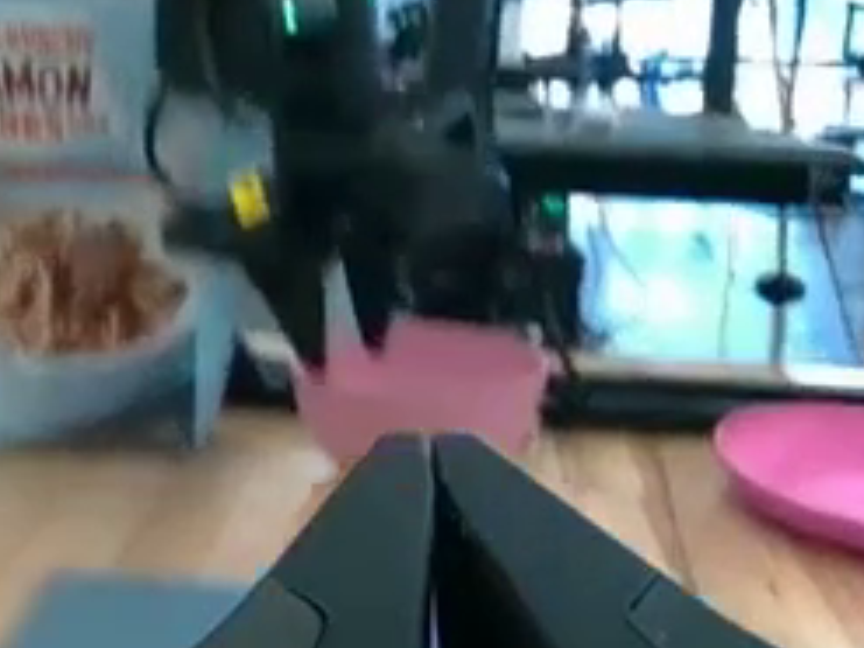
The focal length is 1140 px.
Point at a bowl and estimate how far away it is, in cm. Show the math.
Location: (421, 397)
Opposite edges: (299, 396), (547, 381)
Size in the image = sqrt((547 - 299)**2 + (396 - 381)**2) = 248 px
True size ~ 14.9 cm
Depth = focal length * true size / size in the image = 1140 * 14.9 / 248 = 68.5 cm
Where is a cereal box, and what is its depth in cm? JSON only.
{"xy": [47, 327], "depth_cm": 66.6}
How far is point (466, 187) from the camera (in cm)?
53.5
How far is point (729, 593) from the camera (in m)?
0.539
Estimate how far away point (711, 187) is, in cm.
123.2
